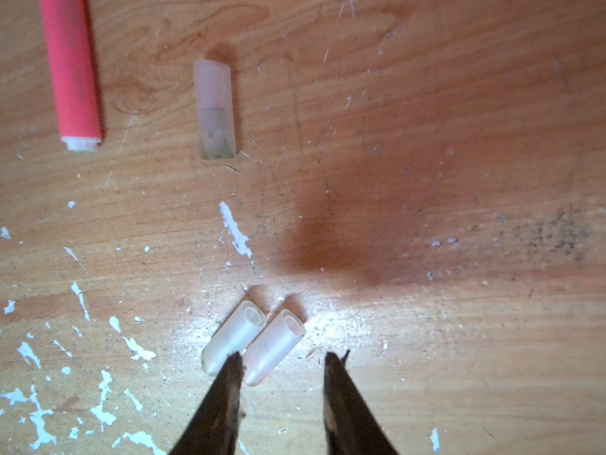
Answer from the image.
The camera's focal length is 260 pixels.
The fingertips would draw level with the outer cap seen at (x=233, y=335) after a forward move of 2.6 centimeters.
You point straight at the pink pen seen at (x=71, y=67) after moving 9.1 centimeters left and 9.1 centimeters up.
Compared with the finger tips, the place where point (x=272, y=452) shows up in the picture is lower.
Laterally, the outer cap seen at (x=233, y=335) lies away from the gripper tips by 2.2 centimeters left.
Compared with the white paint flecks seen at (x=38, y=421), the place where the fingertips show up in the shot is higher.
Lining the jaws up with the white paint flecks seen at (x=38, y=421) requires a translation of 16.2 centimeters left and 10.5 centimeters down.
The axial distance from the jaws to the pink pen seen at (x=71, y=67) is 7.1 centimeters.
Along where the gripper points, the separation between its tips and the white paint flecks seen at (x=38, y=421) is 3.9 centimeters.
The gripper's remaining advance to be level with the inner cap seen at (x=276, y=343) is 2.3 centimeters.
